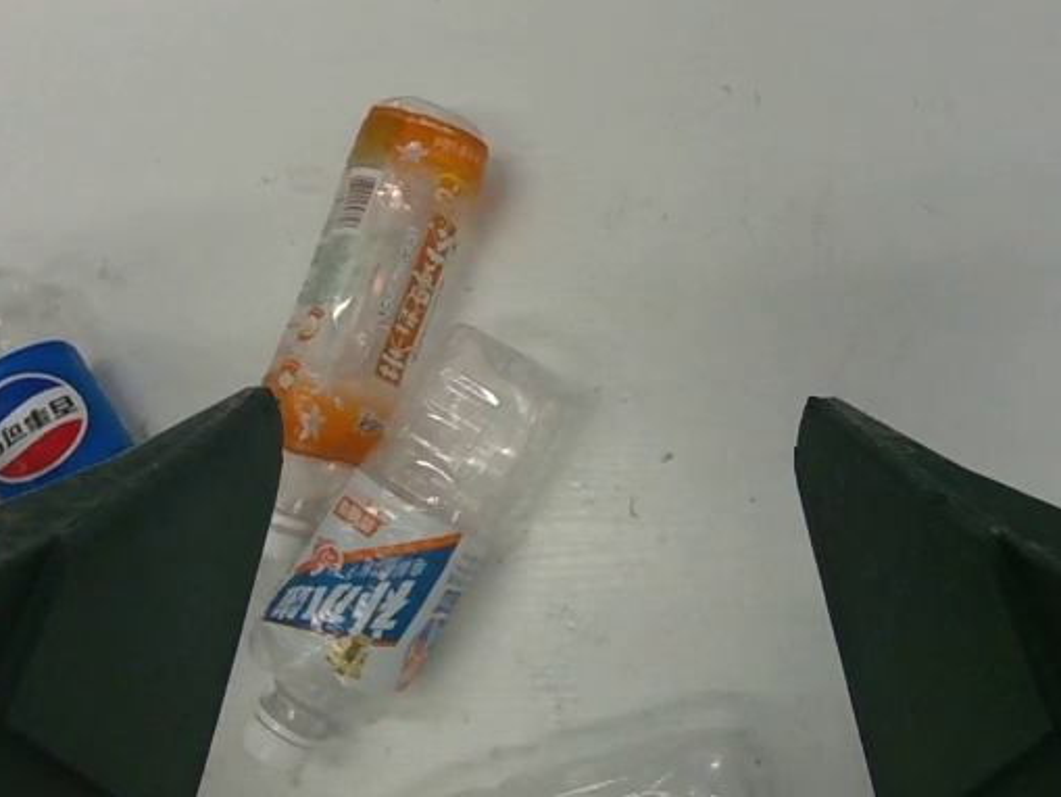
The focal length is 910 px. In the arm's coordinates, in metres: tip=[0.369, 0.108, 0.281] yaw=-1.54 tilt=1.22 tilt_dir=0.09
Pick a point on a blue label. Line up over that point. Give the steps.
Blue label: pixel (30, 405)
Spot straight below the gripper: (645, 540)
Error right in the image ~ -0.285 m
Error up in the image ~ 0.061 m
Image right, in the arm's axes = (cos(yaw), sin(yaw)) = (cos(-1.54), sin(-1.54)) = (0.031, -1.000)
Image up, in the arm's axes = (-sin(yaw), cos(yaw)) = (1.000, 0.031)
Move = error right * image right + error up * image up = -0.285 * (0.031, -1.000) + 0.061 * (1.000, 0.031) = (0.052, 0.287) m
New position = tip + move = (0.369, 0.108) + (0.052, 0.287) = (0.421, 0.395) m
Distance to move = sqrt(0.052**2 + 0.287**2) = 0.292 m
Lined up before moving (within 0.02 m)? 0.292 >= 0.02, so no
